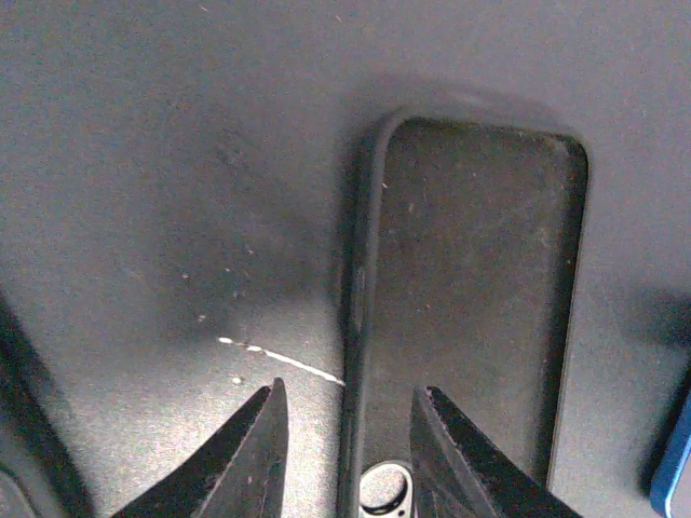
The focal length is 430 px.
the black case near (463, 302) camera range:
14 cm
farther from lens, the spot at pixel (661, 345) or the spot at pixel (102, 51):
the spot at pixel (661, 345)
depth of the spot at pixel (552, 392):
16 cm
the spot at pixel (325, 39) observed depth:
11 cm
the spot at pixel (7, 341) distance from viewpoint:
10 cm
the spot at pixel (24, 29) depth estimate:
9 cm
3D dist the black case near (463, 302) to the spot at pixel (24, 29):
13 cm
